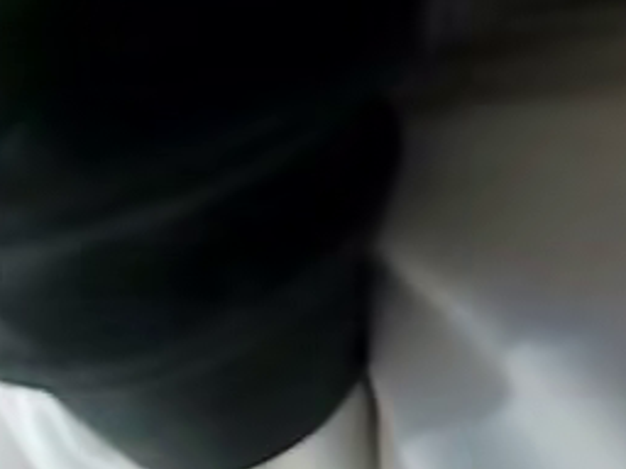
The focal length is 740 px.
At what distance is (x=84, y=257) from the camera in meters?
0.082

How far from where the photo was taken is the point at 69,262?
0.083 m

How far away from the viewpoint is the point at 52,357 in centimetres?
9.1

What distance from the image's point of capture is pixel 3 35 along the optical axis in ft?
0.219

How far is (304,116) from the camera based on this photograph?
76 mm

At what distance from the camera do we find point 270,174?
80 millimetres

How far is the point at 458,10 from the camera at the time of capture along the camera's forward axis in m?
0.090

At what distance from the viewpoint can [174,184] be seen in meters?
0.076
